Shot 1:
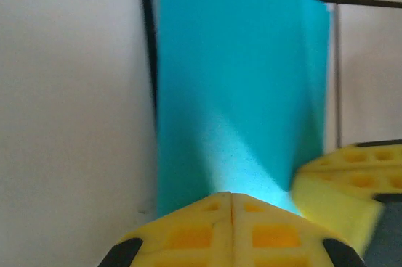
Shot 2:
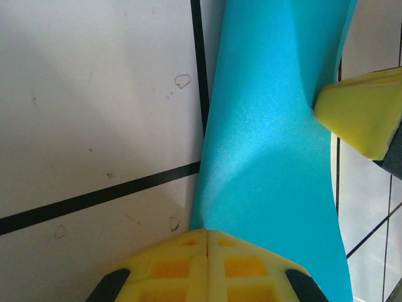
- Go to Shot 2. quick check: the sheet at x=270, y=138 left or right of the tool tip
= right
